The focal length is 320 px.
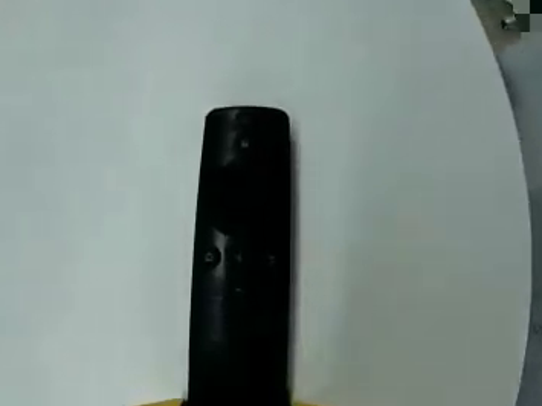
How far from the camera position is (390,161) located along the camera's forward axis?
0.147 metres

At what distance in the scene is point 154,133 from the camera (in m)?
0.147

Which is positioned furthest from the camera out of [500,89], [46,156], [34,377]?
[500,89]

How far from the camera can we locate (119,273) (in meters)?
0.126

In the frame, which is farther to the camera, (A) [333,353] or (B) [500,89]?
(B) [500,89]

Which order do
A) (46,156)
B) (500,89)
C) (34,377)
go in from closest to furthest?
(34,377) → (46,156) → (500,89)

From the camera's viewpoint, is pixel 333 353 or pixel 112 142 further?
pixel 112 142

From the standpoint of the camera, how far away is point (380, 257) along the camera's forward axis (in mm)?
133

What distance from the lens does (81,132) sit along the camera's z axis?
0.147 m

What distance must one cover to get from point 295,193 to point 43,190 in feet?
0.416

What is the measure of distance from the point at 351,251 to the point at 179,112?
10.4 cm

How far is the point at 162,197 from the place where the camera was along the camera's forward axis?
0.137 metres

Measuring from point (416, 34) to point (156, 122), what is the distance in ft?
0.563

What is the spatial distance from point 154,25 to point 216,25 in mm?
39

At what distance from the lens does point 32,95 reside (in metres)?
0.156

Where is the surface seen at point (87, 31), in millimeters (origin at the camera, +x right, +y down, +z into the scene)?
(-120, -123, 173)

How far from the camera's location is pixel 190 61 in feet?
0.530

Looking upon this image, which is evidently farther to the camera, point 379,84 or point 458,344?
point 379,84

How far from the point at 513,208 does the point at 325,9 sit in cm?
16.2

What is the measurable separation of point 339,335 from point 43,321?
0.136 m

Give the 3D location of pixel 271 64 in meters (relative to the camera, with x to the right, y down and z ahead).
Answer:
(0.001, -0.074, 0.162)

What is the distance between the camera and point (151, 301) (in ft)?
0.404

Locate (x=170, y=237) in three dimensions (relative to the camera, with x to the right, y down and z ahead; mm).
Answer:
(-43, 14, 132)
